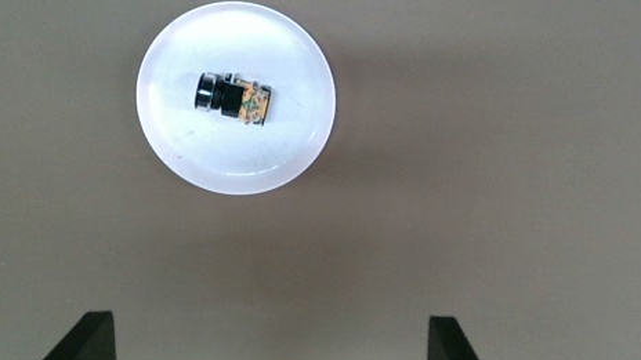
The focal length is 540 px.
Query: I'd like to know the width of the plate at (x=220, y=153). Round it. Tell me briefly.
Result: To fit around the plate at (x=220, y=153), the fingers should spread 18cm.
